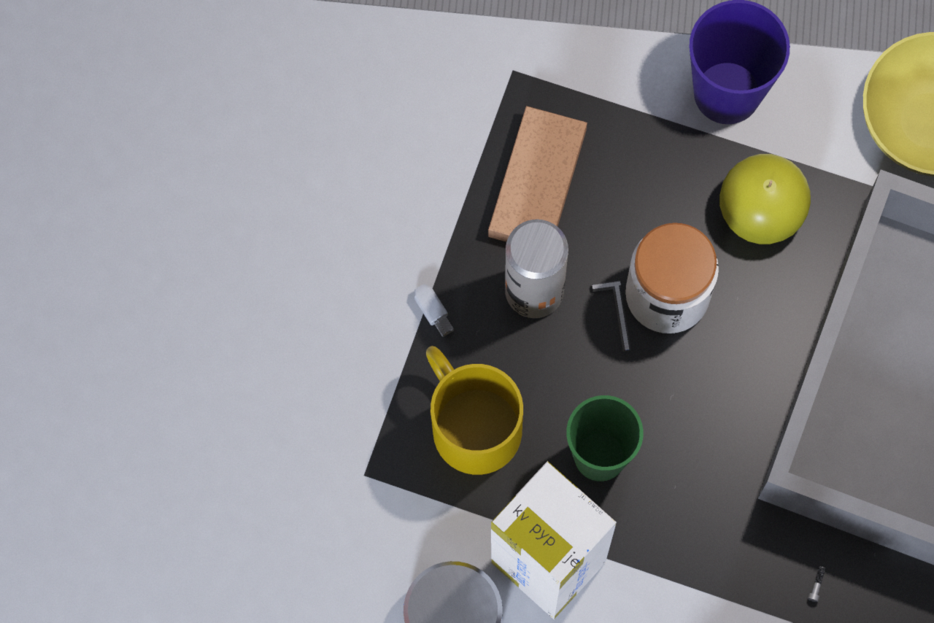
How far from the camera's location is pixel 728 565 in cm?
206.4

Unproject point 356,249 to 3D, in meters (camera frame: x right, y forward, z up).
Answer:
(-0.100, 2.146, 0.056)

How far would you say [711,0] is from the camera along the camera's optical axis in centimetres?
316.4

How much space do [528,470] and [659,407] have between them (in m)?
0.13

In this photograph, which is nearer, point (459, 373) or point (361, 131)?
point (459, 373)

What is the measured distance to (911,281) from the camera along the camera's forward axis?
6.984 feet

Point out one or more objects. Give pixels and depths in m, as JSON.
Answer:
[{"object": "box", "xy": [551, 540], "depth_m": 1.873}, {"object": "hex key", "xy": [619, 308], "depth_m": 2.121}]

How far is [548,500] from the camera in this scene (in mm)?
1882

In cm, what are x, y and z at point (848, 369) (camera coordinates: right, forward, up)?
(34.0, 210.7, -5.2)

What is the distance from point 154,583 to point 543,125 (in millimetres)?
539

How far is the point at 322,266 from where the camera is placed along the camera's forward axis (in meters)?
2.14

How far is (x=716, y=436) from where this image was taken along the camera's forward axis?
2095 mm

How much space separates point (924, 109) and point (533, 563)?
60.6cm

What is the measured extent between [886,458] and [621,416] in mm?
245

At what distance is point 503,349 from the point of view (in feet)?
6.95

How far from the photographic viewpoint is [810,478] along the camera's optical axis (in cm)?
208.1

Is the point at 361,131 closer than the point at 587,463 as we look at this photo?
No

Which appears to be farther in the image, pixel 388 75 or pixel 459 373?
pixel 388 75
